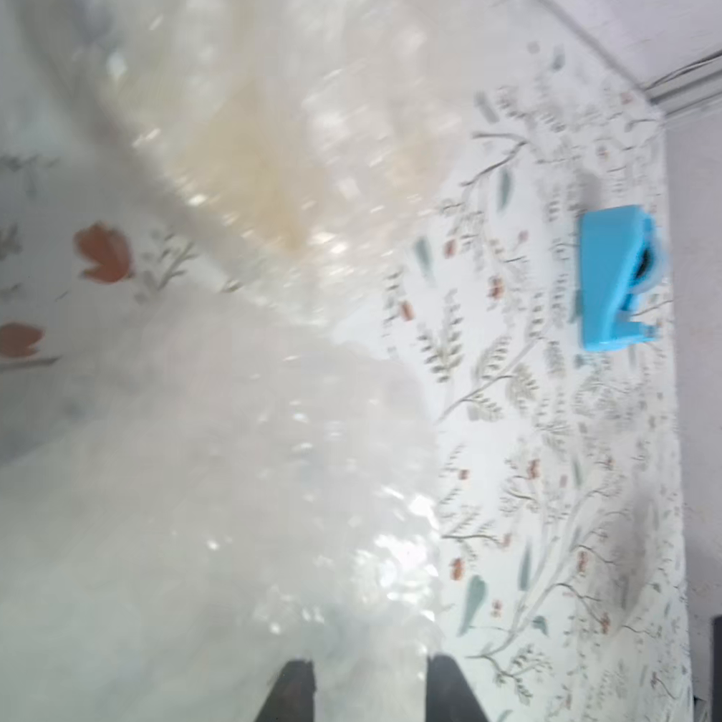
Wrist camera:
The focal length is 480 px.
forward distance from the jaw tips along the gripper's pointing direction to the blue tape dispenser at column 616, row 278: 279 mm
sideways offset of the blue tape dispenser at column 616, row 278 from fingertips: right 157 mm
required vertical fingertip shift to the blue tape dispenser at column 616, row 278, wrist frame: up 13 mm
